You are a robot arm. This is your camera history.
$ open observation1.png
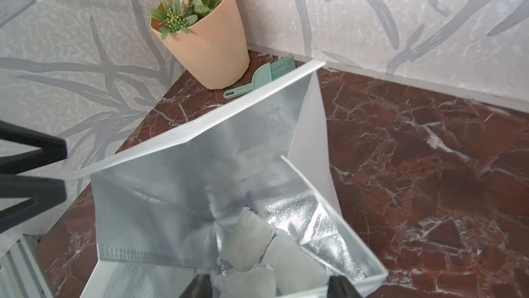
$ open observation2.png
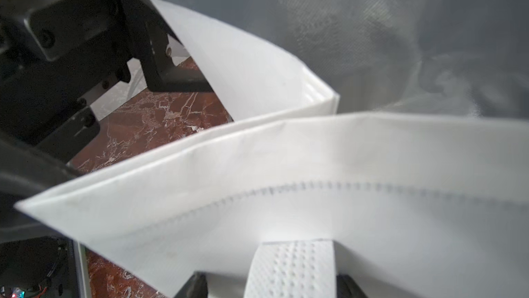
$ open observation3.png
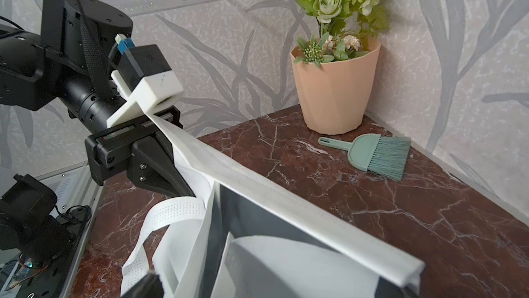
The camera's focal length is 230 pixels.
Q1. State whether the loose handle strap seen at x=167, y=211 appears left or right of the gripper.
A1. Left

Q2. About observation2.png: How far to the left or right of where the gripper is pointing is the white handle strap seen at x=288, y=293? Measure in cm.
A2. Right by 0.5 cm

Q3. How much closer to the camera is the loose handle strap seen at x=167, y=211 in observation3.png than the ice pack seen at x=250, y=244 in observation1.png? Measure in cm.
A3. 15.9 cm

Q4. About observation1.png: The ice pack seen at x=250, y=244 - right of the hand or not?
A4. No

